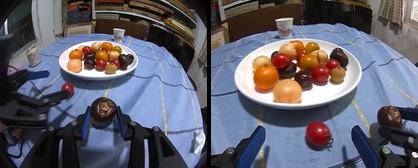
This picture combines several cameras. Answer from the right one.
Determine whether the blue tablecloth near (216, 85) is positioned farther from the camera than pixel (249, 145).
yes
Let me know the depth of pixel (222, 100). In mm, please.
Depth: 177 millimeters.
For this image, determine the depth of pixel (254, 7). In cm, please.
I'd estimate 92.0 centimeters.
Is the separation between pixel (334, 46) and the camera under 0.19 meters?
no
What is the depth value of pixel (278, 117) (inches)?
Roughly 6.3 inches.
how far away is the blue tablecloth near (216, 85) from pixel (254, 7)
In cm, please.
It's about 118.1 centimeters.
